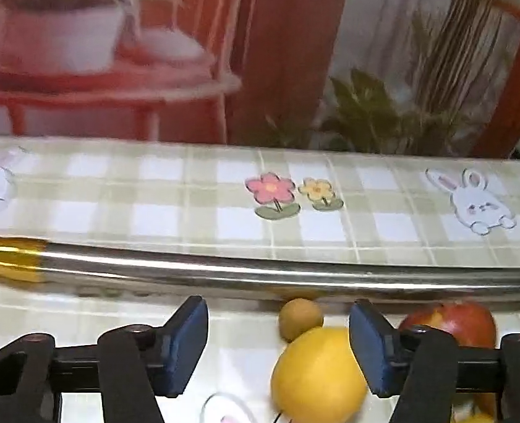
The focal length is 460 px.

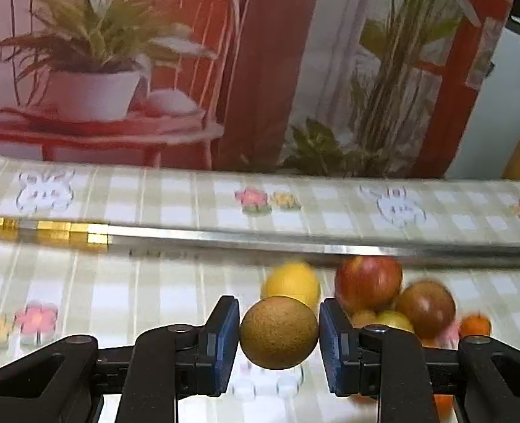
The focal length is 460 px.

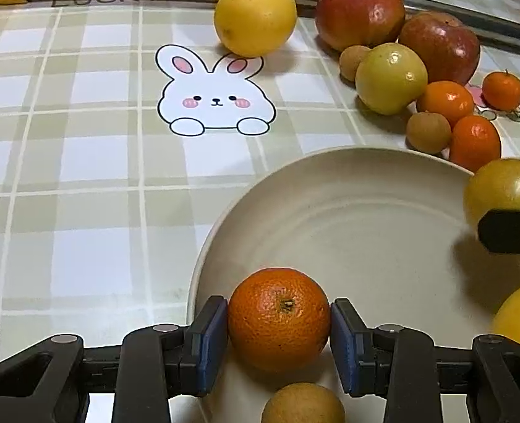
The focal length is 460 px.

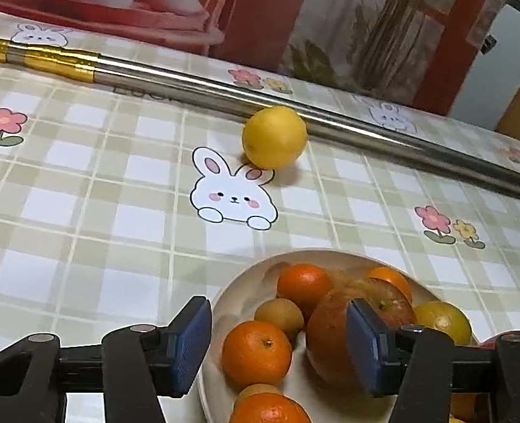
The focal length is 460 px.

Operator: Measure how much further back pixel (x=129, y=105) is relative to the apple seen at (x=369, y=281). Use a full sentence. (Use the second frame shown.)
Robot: From the camera, pixel (x=129, y=105) is more distant than the apple seen at (x=369, y=281) by 27.1 cm.
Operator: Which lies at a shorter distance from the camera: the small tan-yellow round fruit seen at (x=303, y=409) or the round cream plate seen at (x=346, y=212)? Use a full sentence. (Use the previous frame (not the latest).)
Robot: Measured from the camera, the closer of the small tan-yellow round fruit seen at (x=303, y=409) and the round cream plate seen at (x=346, y=212) is the small tan-yellow round fruit.
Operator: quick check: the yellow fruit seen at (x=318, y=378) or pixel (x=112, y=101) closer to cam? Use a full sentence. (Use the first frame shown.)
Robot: For the yellow fruit seen at (x=318, y=378) versus pixel (x=112, y=101), closer to the camera is the yellow fruit seen at (x=318, y=378).
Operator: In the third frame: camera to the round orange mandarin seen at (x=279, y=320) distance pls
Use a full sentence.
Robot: The depth of the round orange mandarin seen at (x=279, y=320) is 14.4 cm.
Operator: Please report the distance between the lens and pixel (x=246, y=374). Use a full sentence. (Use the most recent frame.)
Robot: From the lens, pixel (x=246, y=374) is about 22.7 cm away.
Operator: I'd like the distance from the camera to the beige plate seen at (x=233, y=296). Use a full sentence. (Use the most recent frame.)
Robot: The camera sees the beige plate seen at (x=233, y=296) at a depth of 26.6 cm.
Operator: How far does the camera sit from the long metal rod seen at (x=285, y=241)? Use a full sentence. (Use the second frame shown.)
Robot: Looking through the camera, the long metal rod seen at (x=285, y=241) is about 49.0 cm away.
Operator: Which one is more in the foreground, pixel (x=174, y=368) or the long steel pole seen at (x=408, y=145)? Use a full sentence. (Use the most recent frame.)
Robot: Weighing pixel (x=174, y=368) against the long steel pole seen at (x=408, y=145) for camera distance, the nearer is pixel (x=174, y=368).
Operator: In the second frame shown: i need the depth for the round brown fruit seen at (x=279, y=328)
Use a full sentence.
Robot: The z-distance from the camera to the round brown fruit seen at (x=279, y=328) is 14.3 cm.
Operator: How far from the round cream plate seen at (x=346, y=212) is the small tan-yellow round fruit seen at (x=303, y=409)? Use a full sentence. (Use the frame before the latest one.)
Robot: A string stretched from the small tan-yellow round fruit seen at (x=303, y=409) to the round cream plate seen at (x=346, y=212) would measure 10.9 cm.
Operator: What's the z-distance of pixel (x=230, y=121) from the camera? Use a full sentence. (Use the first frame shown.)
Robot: Pixel (x=230, y=121) lies at roughly 61.8 cm from the camera.
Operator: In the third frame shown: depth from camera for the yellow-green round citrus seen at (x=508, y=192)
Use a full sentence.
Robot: Seen from the camera, the yellow-green round citrus seen at (x=508, y=192) lies at a depth of 18.1 cm.
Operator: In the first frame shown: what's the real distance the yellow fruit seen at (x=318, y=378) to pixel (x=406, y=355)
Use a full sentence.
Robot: A straight line from the yellow fruit seen at (x=318, y=378) to pixel (x=406, y=355) would be 14.2 cm long.
